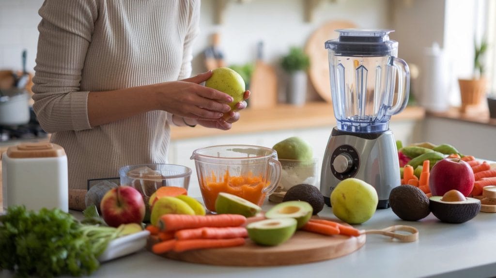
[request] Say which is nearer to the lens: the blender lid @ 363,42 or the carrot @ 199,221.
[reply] the carrot
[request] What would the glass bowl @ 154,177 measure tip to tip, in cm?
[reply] 14 centimeters
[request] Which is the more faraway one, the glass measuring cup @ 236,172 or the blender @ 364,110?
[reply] the blender
